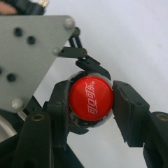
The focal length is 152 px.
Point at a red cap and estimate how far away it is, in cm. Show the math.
Position in the image: (90, 98)
Endpoints: (91, 75), (91, 121)
Span in pixels = 121 - 75 = 46 px
Physical span ≈ 3.1 cm
Distance = focal length × physical span / span in pixels = 152 × 3.1 / 46 = 10.2 cm
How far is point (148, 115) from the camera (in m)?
0.074
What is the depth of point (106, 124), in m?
0.312
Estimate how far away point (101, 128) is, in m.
0.312
